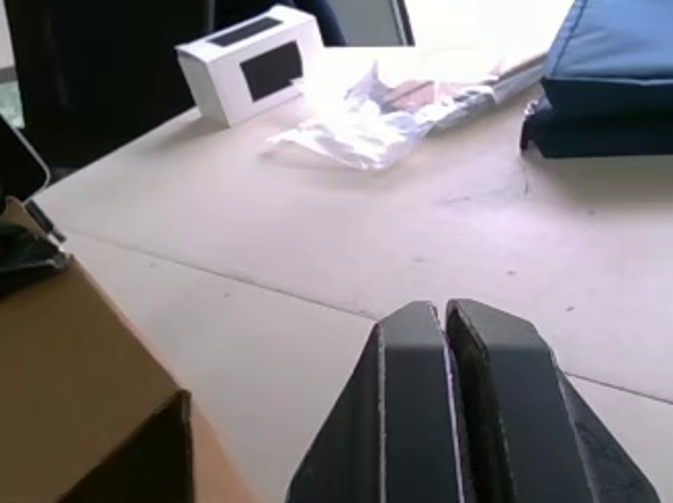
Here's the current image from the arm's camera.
The width across the box @ (x=244, y=66) works out to 0.08 metres.
The maximum extent of the box @ (x=244, y=66) is roughly 0.13 metres.
The box @ (x=244, y=66) is at a depth of 0.73 metres.
